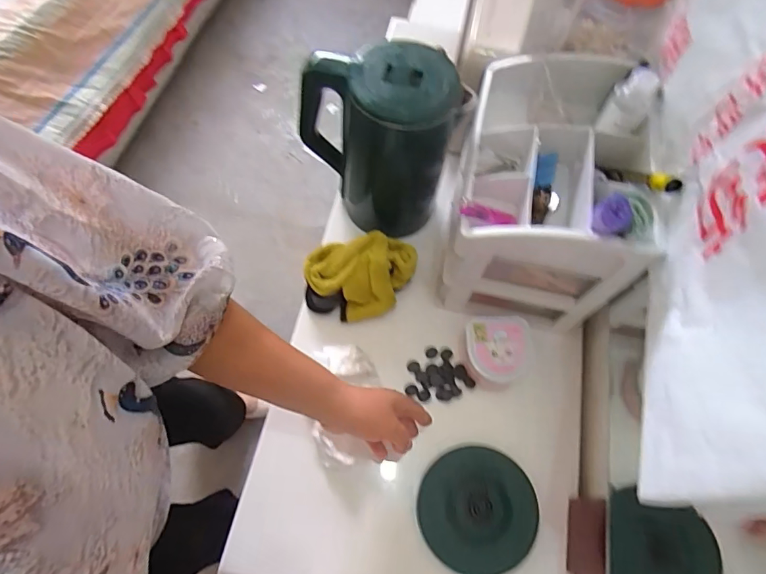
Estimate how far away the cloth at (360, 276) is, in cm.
63.4
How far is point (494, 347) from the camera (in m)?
0.58
